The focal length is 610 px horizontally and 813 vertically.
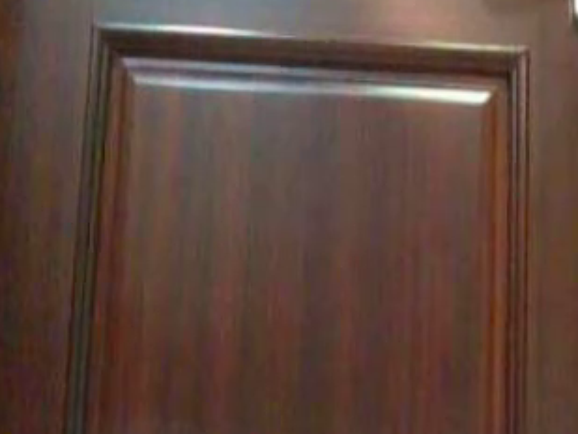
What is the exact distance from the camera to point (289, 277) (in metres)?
0.61

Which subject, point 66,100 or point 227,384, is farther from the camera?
point 66,100

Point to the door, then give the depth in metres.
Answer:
[315, 232], 0.612 metres

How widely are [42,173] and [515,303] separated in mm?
481

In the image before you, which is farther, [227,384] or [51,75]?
[51,75]

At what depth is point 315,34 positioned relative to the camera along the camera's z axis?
2.093 feet

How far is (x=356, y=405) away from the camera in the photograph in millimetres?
586

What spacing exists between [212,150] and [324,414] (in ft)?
0.75

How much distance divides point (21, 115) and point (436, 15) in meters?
0.43

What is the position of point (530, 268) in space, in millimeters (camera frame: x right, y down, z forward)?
(242, 37, 580)

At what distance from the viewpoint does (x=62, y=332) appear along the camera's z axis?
0.62 m

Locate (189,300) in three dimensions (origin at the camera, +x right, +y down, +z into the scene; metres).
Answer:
(-0.094, 0.061, 0.617)

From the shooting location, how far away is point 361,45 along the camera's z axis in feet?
2.07

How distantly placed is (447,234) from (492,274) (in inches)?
2.11

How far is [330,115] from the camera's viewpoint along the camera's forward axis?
0.63m

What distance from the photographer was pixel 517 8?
24.28 inches

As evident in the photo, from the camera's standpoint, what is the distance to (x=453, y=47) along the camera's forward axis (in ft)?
2.03

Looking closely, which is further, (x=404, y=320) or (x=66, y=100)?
(x=66, y=100)
